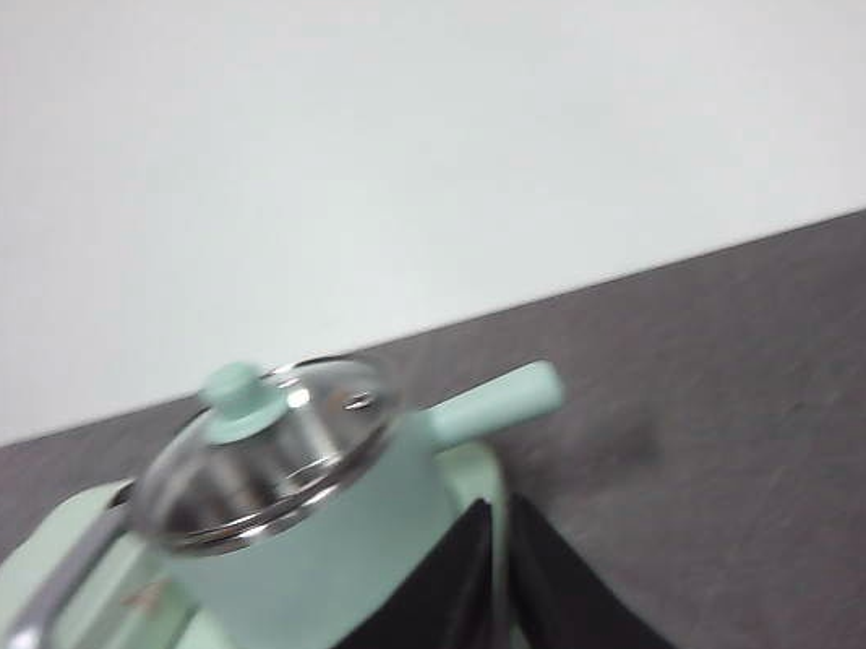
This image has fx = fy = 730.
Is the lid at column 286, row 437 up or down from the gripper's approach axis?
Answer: down
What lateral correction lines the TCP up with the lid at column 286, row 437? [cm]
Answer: left: 11.0 cm
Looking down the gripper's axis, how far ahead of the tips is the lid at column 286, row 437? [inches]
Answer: 9.3 in
